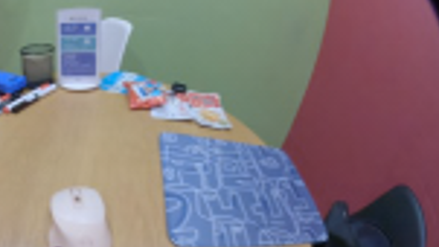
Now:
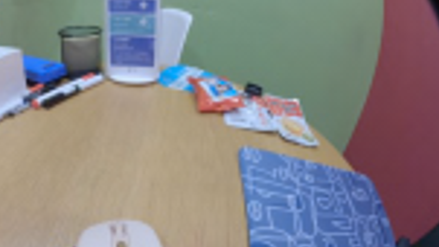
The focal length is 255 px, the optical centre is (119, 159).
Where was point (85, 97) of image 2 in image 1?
[43, 102]
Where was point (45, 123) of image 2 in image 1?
[15, 124]
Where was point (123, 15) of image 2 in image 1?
[71, 37]
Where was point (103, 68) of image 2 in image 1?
[56, 78]
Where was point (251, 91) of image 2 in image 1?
[176, 89]
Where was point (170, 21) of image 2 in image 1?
[112, 30]
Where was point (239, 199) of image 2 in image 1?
[157, 166]
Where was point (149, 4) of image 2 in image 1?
[91, 27]
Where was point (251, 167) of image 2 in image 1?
[168, 145]
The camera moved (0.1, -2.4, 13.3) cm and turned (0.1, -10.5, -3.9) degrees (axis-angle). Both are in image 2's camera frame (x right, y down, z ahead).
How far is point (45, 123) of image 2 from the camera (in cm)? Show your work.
In image 1: (15, 124)
Lens distortion: too large to triangulate
Depth by eye ≈ 36.6 cm
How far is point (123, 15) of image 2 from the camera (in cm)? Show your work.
In image 1: (71, 37)
Lens distortion: too large to triangulate
Depth by eye ≈ 41.0 cm
